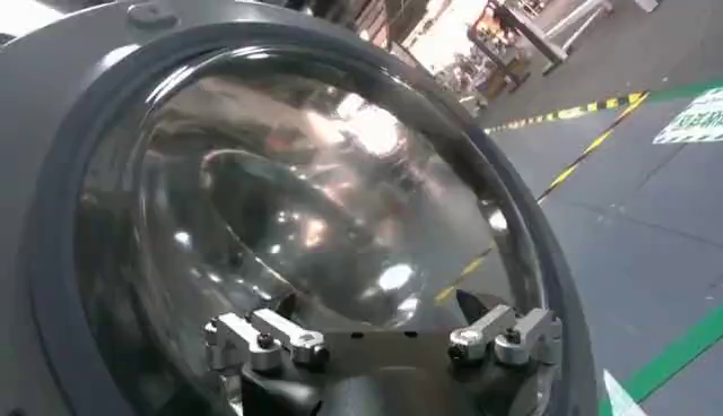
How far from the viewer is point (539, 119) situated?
2630mm

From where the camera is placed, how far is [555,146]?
6.306 ft

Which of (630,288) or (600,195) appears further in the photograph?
(600,195)

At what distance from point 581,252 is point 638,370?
1.496ft

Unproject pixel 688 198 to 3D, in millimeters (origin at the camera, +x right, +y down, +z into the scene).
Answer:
(756, -34, 858)

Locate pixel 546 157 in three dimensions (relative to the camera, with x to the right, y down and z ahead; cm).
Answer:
(94.4, -28.3, 191.0)

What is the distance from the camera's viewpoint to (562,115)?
7.263 feet

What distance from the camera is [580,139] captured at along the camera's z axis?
1.689m

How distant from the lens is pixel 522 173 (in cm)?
204.8

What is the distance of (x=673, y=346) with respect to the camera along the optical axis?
63.2 cm

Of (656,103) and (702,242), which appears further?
(656,103)

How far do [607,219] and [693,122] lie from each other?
36.4 cm

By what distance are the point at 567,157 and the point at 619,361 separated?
117.8 cm

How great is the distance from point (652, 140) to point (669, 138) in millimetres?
74

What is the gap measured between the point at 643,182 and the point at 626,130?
426 mm

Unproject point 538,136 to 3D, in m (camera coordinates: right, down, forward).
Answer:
(1.105, -0.482, 2.336)

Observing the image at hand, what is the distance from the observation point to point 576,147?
65.37 inches

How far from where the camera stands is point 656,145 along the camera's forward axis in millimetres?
1130

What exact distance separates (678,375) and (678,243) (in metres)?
0.321

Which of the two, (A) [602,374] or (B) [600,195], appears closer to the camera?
(A) [602,374]

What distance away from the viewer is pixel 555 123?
86.08 inches
